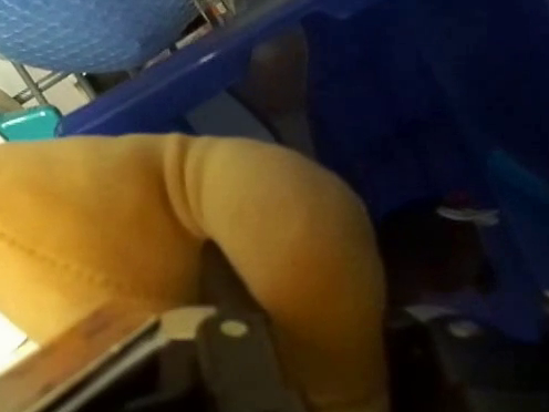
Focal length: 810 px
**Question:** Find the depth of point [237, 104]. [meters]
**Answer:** 0.215m

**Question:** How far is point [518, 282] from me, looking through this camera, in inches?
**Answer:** 13.8in

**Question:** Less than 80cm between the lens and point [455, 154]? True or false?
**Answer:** true

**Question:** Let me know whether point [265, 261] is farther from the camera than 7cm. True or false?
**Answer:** true

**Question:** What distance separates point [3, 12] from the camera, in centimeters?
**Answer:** 26.9cm

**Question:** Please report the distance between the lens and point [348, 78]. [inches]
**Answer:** 12.4in

